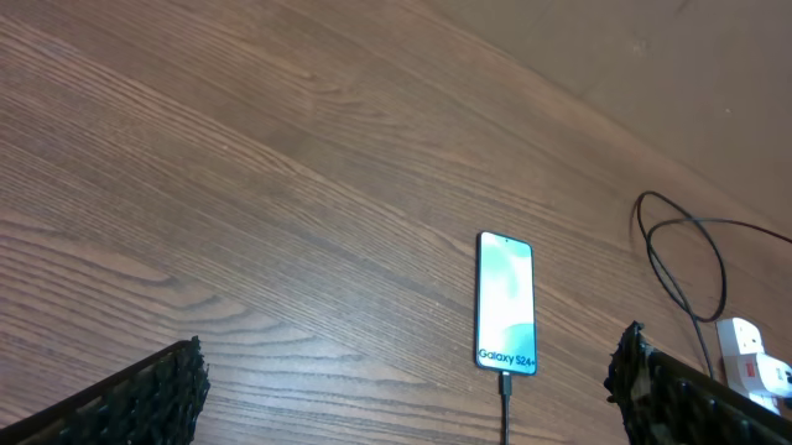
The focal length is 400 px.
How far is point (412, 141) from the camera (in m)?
0.503
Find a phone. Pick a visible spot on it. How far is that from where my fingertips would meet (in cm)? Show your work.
Where the fingertips would meet: pixel (393, 364), depth: about 9.5 cm
Phone: pixel (504, 271), depth: about 47.0 cm
Ahead = object depth - fingertip depth = 47.0 - 9.5 = 37.5 cm
Right of the fingertips: about 12.6 cm
Down from the fingertips: about 2.3 cm
Total distance = sqrt(ahead^2 + right^2 + down^2) = sqrt(37.5^2 + 12.6^2 + 2.3^2) = 39.6 cm
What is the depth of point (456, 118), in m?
0.550
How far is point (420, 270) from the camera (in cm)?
43.7
